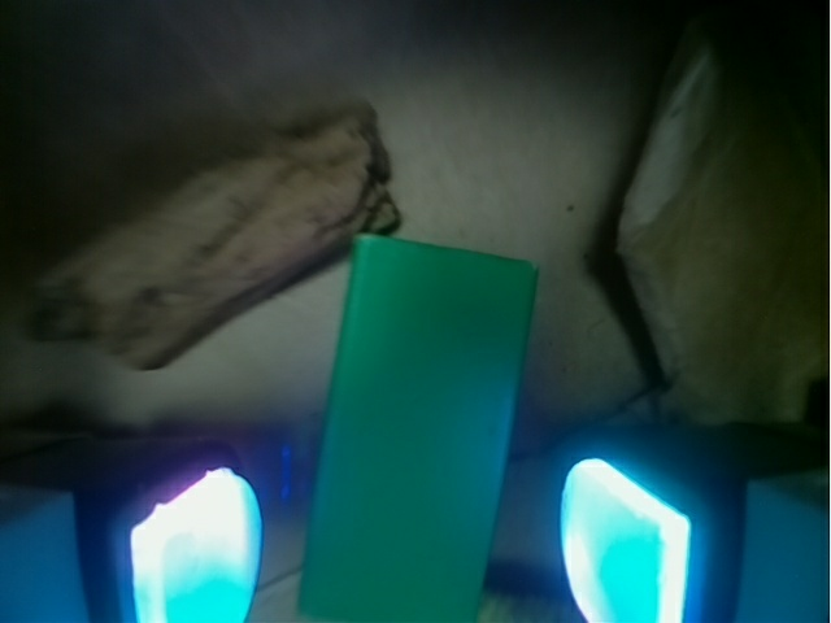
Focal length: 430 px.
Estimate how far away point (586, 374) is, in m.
0.081
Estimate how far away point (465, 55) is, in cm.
7.4
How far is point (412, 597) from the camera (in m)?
0.068
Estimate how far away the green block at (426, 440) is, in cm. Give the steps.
Actual size: about 2.9 cm
Opposite edges: (325, 423), (507, 455)
Apparent size = sqrt((507 - 325)^2 + (455 - 423)^2) = 185 px
Distance = focal length * actual size / apparent size = 430 * 2.9 / 185 = 6.7 cm
